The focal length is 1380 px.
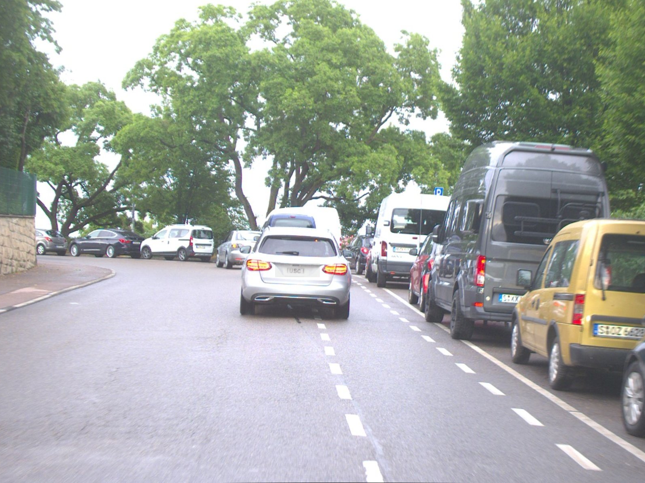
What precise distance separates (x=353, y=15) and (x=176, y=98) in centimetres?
1485

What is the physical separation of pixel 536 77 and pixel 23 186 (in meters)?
17.7

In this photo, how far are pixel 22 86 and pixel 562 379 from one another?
76.7ft

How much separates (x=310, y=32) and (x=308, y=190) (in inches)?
311

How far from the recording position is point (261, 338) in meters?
18.3

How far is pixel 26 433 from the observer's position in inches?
402

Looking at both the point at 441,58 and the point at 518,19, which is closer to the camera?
the point at 518,19

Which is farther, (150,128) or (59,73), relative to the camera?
(150,128)

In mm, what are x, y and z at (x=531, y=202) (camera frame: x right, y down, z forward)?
(2875, -543, 19024)

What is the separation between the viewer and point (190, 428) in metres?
10.6

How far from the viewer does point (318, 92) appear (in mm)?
62658

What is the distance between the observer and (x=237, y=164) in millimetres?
75356

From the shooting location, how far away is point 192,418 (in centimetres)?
1107

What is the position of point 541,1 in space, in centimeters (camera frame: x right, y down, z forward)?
(413, -451, 2605)

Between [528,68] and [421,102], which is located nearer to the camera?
[528,68]

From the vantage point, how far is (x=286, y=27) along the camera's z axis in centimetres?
6849

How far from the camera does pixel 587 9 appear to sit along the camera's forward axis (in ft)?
82.2

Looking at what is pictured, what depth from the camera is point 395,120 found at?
68718 millimetres

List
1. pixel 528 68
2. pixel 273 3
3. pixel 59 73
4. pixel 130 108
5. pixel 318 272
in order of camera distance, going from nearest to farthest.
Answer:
pixel 318 272 → pixel 528 68 → pixel 59 73 → pixel 273 3 → pixel 130 108

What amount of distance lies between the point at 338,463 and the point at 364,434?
4.02ft

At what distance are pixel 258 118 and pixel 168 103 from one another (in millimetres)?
9615

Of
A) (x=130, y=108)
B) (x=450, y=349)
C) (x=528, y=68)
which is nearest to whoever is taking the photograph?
(x=450, y=349)

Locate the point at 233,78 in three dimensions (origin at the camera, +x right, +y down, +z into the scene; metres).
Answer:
(-4.31, -7.84, 66.92)
